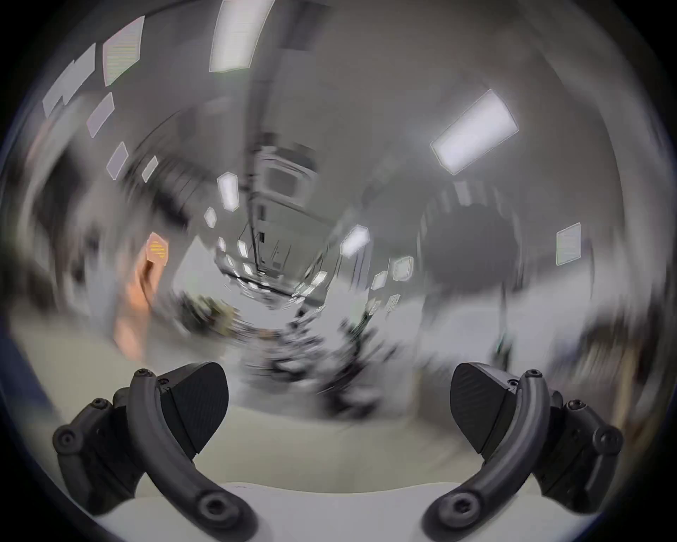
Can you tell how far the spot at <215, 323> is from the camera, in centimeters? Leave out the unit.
581.2
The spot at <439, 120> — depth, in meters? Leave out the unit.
2.791
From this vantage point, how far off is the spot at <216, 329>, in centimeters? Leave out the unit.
590.3
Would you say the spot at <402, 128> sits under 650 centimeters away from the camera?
yes
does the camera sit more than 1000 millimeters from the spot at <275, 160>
yes
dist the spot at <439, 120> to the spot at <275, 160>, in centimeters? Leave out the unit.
313.0
